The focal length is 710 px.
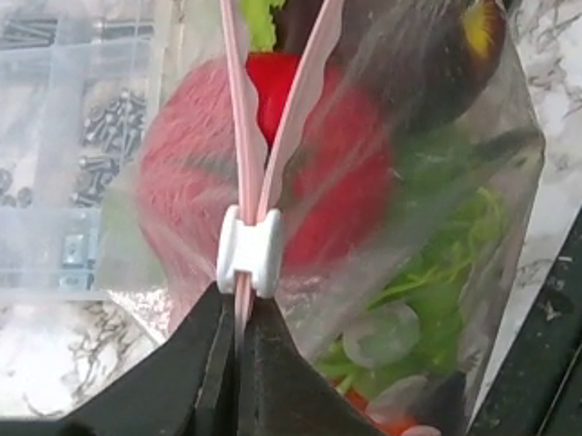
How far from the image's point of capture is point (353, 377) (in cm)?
19.5

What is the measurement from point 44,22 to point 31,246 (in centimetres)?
14.7

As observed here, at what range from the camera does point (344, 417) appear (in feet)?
0.271

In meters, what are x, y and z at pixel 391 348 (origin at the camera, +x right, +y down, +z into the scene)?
(0.029, 0.037, 0.204)

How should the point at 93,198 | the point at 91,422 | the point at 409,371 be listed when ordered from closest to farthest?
the point at 91,422 < the point at 409,371 < the point at 93,198

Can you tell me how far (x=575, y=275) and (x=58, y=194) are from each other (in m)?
0.304

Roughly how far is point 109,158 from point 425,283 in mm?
283

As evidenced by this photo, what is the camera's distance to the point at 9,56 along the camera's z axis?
440 mm

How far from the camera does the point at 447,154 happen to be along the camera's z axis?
20.3cm

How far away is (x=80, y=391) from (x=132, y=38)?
22.2 centimetres

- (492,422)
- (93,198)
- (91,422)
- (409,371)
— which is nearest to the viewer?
(91,422)

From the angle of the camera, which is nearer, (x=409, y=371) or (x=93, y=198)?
(x=409, y=371)

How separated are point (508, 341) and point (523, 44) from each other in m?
0.172

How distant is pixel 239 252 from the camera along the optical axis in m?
0.127

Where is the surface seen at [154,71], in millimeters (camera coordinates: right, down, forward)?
(-86, -92, 445)

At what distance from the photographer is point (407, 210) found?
190 millimetres

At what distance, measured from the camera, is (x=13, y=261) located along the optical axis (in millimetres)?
402

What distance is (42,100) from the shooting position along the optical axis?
456mm

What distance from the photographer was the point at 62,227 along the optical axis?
419 millimetres

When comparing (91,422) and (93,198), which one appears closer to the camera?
(91,422)

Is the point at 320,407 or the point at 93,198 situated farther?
the point at 93,198

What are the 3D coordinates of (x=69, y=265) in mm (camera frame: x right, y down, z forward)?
(-130, 28, 410)

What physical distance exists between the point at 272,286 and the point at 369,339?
7.4cm
